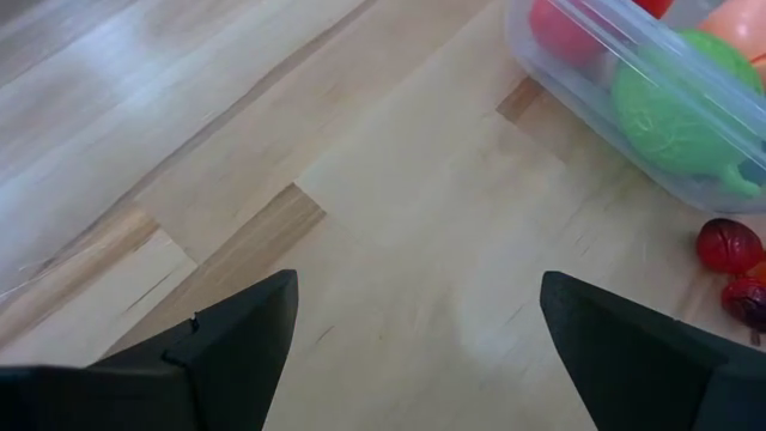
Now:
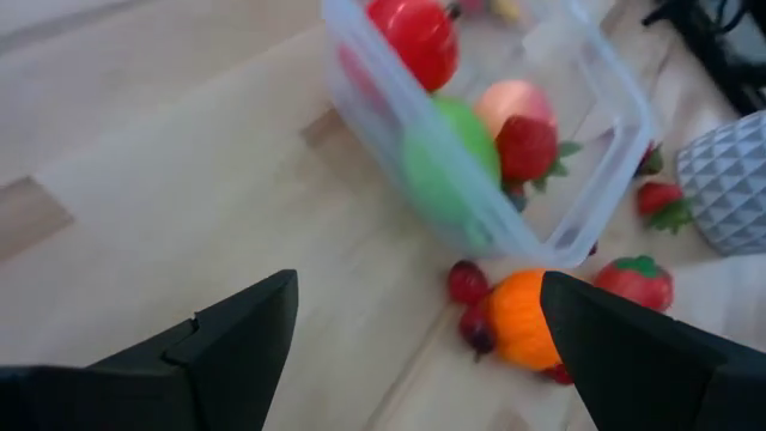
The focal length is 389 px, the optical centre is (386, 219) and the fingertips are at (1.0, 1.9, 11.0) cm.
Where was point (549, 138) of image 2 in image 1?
out of view
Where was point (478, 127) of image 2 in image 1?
[721, 49]
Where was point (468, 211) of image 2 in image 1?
[727, 150]
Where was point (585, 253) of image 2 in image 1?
out of view
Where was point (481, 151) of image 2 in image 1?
[741, 71]
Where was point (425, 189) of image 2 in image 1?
[652, 142]
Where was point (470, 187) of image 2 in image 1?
[733, 111]
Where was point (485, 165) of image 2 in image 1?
[752, 86]
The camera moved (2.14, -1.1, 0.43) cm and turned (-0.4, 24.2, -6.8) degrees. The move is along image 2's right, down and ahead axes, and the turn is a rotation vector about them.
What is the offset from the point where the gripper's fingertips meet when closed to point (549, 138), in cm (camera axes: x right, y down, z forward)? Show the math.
Same point in image 1: out of view, so can't triangulate
Depth by eye ≈ 20.1 cm
Right of the camera = (x - centre x) * depth / focal length = (549 - 386) * 20.1 / 389 = 8.4 cm
Down from the camera = (y - centre y) * depth / focal length = (138 - 219) * 20.1 / 389 = -4.2 cm
From the fingertips = (right, down, depth) - fingertips = (8.4, -4.2, 20.1) - (1.0, 1.9, 11.0) = (7.4, -6.1, 9.1) cm
Would closing now pinch that exact spot? no
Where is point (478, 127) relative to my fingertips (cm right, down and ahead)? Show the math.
Same point in image 1: (721, 49)
Lens distortion: small, but the point shifts too little to triangulate reliably
Depth by eye ≈ 19.1 cm
Right of the camera = (x - centre x) * depth / focal length = (478 - 386) * 19.1 / 389 = 4.5 cm
Down from the camera = (y - centre y) * depth / focal length = (127 - 219) * 19.1 / 389 = -4.5 cm
From the fingertips = (right, down, depth) - fingertips = (4.5, -4.5, 19.1) - (1.0, 1.9, 11.0) = (3.5, -6.4, 8.1) cm
Would closing now pinch that exact spot? no
